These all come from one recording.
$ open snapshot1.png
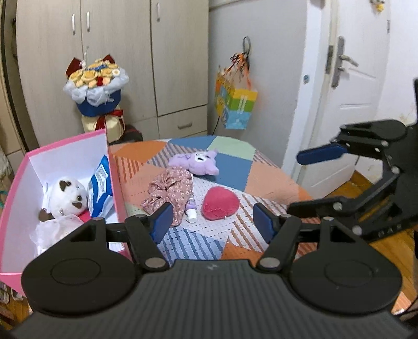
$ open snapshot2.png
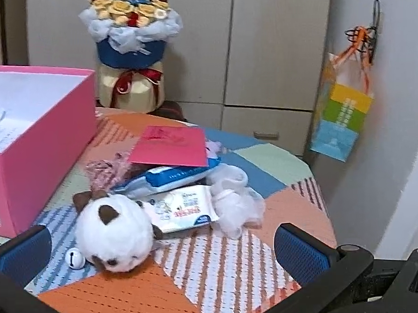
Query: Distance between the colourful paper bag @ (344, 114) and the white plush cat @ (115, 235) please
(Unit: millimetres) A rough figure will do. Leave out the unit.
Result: 682
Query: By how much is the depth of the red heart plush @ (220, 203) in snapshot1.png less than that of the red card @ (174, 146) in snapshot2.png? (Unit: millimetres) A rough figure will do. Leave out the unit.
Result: 117
